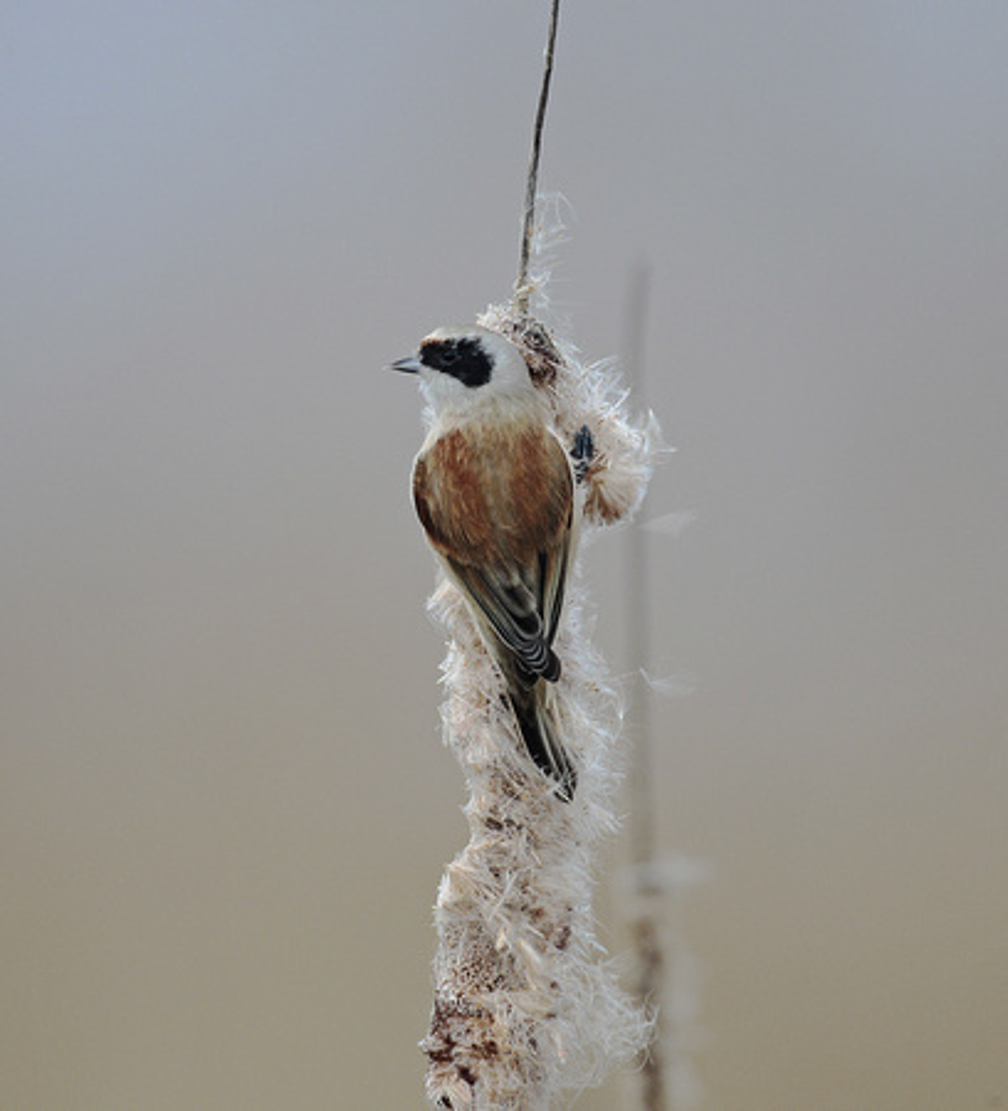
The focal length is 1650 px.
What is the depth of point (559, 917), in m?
0.340
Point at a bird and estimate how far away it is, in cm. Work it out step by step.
Location: (502, 517)
Opposite edges: (463, 329), (562, 798)
Size in the image = √((562 − 463)² + (798 − 329)²) = 479 px
Actual size ≈ 10.0 cm
Depth = focal length × actual size ÷ size in the image = 1650 × 10.0 ÷ 479 = 34.4 cm
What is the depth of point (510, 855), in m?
0.339
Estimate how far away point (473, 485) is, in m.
0.343
